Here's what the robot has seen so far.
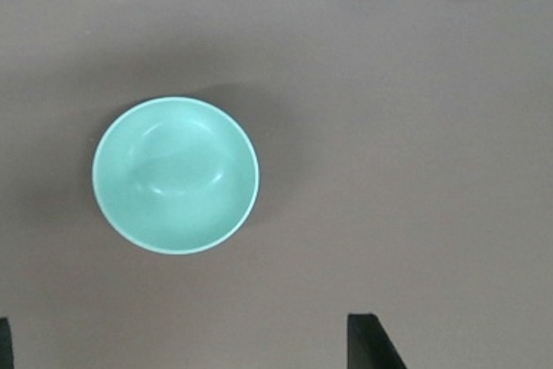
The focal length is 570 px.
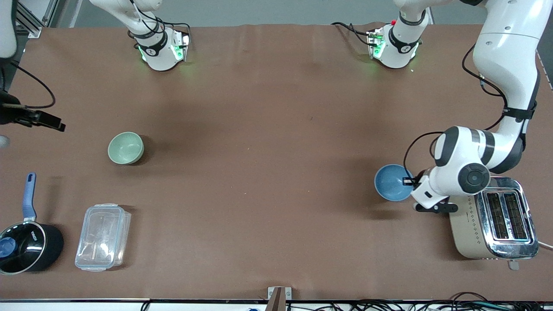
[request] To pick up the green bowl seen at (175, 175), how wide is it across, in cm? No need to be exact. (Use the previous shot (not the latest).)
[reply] 14
